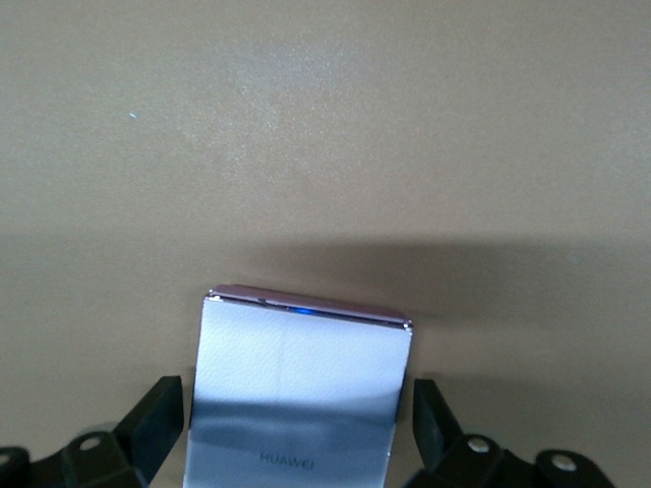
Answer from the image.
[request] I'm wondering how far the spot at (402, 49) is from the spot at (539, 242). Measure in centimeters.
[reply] 8.7
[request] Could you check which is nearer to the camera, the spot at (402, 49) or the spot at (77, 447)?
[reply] spot at (77, 447)
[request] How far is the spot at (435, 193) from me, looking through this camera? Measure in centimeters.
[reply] 14.5
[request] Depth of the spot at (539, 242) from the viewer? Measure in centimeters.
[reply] 14.5
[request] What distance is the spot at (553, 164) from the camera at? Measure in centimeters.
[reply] 14.2
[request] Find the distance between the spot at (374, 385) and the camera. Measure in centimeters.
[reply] 14.0
